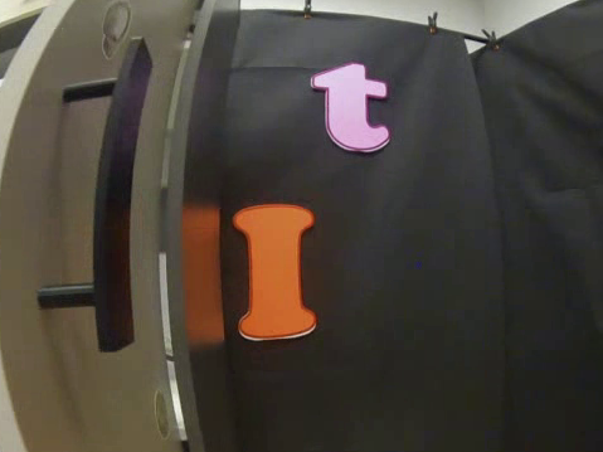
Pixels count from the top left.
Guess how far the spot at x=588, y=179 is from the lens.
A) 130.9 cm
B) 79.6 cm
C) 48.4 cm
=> B) 79.6 cm
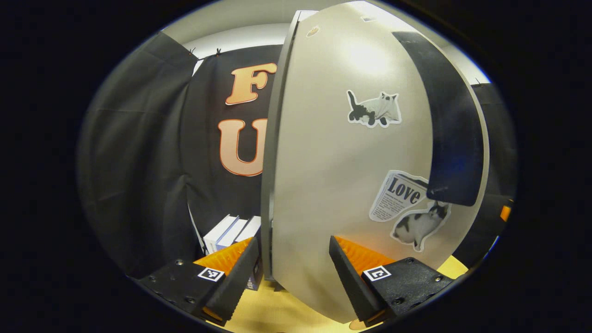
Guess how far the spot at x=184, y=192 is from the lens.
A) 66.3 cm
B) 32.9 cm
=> A) 66.3 cm
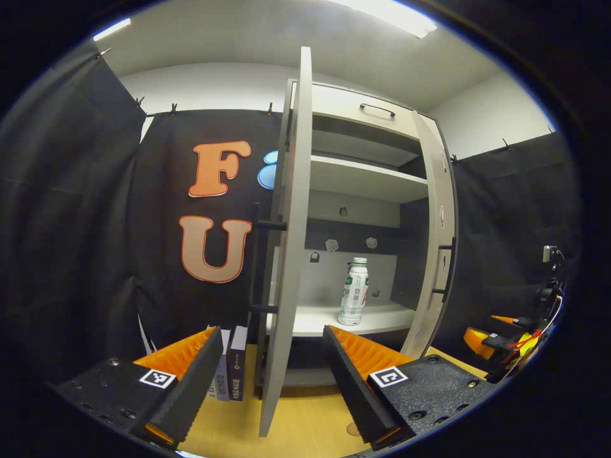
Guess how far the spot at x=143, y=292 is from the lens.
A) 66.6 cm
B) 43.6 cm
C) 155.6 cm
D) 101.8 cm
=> A) 66.6 cm
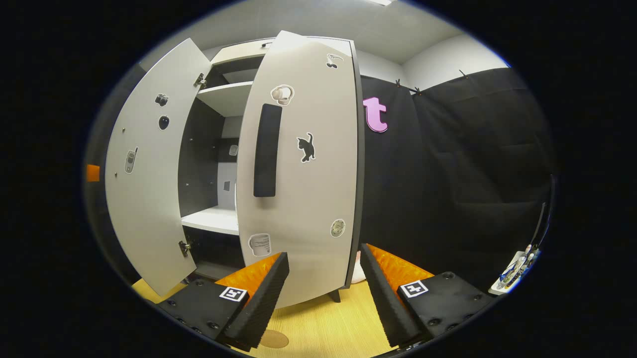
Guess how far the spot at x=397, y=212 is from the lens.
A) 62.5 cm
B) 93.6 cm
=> B) 93.6 cm
